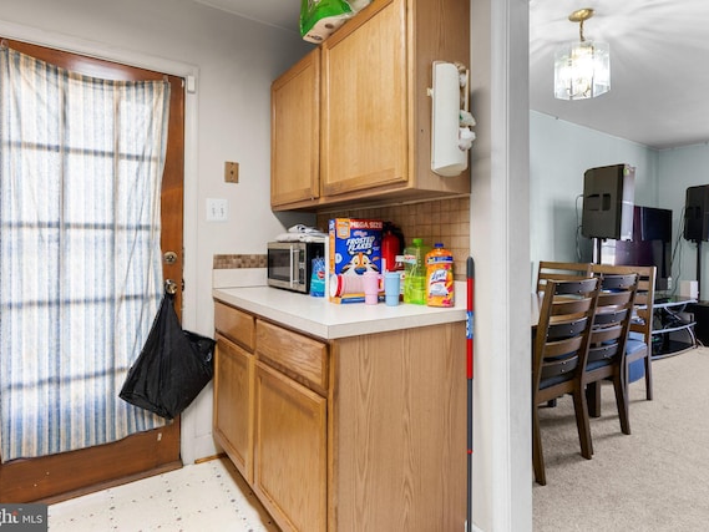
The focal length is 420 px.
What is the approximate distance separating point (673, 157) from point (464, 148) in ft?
19.7

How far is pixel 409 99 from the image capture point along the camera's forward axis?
1.42 meters

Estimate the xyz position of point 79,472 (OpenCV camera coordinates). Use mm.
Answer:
(-1254, 942, 1911)

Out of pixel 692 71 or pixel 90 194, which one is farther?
pixel 692 71

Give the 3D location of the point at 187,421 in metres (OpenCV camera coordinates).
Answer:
(-0.87, 0.81, 2.17)

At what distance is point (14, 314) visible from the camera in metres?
1.77

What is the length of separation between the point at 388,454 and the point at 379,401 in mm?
178

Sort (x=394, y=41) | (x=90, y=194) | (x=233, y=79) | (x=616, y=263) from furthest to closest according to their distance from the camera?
1. (x=616, y=263)
2. (x=233, y=79)
3. (x=90, y=194)
4. (x=394, y=41)

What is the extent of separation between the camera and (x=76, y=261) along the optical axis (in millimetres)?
1879

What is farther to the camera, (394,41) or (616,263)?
(616,263)

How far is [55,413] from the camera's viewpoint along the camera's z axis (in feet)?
6.04

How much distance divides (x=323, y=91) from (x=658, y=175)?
598 centimetres

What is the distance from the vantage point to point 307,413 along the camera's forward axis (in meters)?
1.34

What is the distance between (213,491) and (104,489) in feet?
1.67

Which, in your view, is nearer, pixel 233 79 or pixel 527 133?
pixel 527 133

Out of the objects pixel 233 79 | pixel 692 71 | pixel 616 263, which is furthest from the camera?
pixel 616 263

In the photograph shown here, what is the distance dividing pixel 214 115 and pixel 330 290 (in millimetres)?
1199

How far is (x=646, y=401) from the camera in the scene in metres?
3.03

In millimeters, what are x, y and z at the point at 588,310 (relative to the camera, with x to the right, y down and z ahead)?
(1206, 231, 2122)

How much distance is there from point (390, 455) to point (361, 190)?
3.24 ft

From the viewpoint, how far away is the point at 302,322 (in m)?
1.35

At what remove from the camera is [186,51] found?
7.03 ft

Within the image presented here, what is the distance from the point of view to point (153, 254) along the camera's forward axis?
6.75 ft
